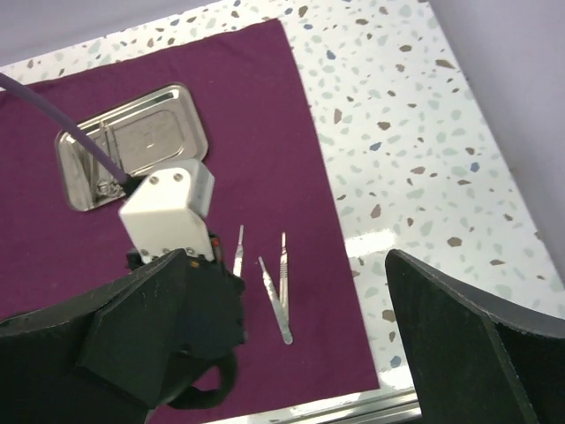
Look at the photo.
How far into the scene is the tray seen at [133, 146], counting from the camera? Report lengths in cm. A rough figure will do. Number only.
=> 57
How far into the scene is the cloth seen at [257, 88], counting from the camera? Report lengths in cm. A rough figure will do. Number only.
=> 58
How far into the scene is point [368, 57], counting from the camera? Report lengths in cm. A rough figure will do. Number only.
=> 57
